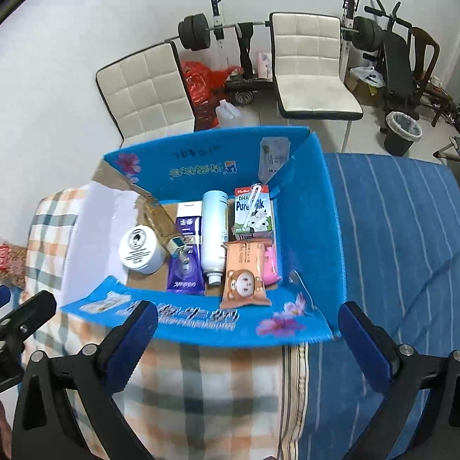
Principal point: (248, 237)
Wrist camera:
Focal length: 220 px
Give the position of the pale blue bottle in the camera frame (x right, y down, z forward), in m.

-0.050, -0.006, 0.326

Compute the position of the orange baby wipes pack relative to the camera in m. Axis convention: x right, y down, z forward.

-0.003, 0.048, 0.281

What is the camera-relative position of the white cream jar, in m, with the axes x right, y down, z forward?

-0.168, 0.017, 0.317

